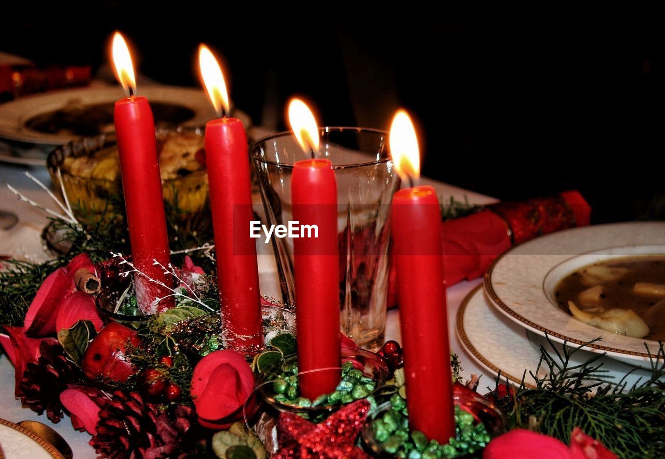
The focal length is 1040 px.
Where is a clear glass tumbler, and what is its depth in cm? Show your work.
Pixel: (353, 219)
Endpoints: (321, 129), (377, 346)
Span in pixels = sqrt((377 - 321)^2 + (346 - 129)^2) = 224 px
True span ≈ 13.7 cm
Distance = focal length * true span / span in pixels = 1040 * 13.7 / 224 = 63.6 cm
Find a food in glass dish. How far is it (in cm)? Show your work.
Pixel: (104, 173)
Endpoints: (50, 172), (207, 173)
Span in pixels = sqrt((207 - 50)^2 + (173 - 172)^2) = 157 px
True span ≈ 12.4 cm
Distance = focal length * true span / span in pixels = 1040 * 12.4 / 157 = 82.1 cm
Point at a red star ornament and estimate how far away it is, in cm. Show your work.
Pixel: (322, 435)
Endpoints: (279, 443), (363, 424)
Span in pixels = sqrt((363 - 279)^2 + (443 - 424)^2) = 86 px
True span ≈ 4.1 cm
Distance = focal length * true span / span in pixels = 1040 * 4.1 / 86 = 49.6 cm
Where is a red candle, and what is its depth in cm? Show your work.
Pixel: (422, 296)
Endpoints: (403, 112), (440, 442)
Span in pixels = sqrt((440 - 403)^2 + (442 - 112)^2) = 332 px
True span ≈ 14.8 cm
Distance = focal length * true span / span in pixels = 1040 * 14.8 / 332 = 46.4 cm
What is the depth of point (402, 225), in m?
0.454
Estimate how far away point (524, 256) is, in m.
0.735
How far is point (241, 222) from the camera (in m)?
0.544
